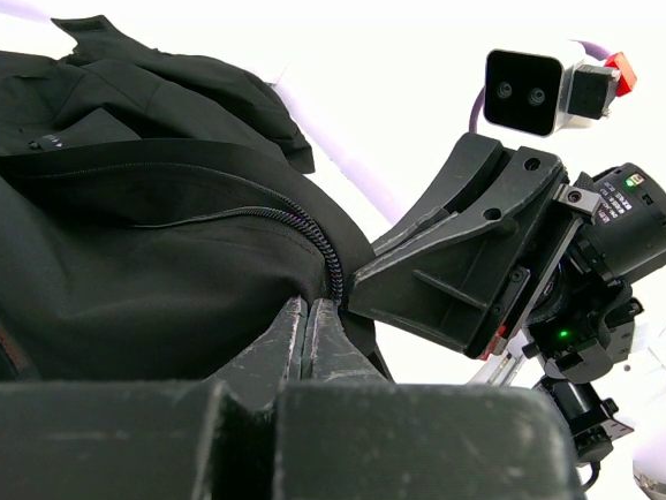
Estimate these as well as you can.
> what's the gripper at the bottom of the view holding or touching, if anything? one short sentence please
its fingertips are pinching the black fabric near the zipper.
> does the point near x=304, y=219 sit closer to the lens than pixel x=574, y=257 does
Yes.
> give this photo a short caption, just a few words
robot grippers handling a black garment
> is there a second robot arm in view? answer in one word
yes
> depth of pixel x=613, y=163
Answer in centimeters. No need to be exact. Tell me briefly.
It's roughly 67 cm from the lens.
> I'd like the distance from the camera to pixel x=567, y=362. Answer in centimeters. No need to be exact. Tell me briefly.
The depth is 32 cm.
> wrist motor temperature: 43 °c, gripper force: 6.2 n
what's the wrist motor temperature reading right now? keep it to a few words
43 °c
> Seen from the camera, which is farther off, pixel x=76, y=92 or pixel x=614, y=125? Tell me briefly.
Pixel x=614, y=125 is more distant.
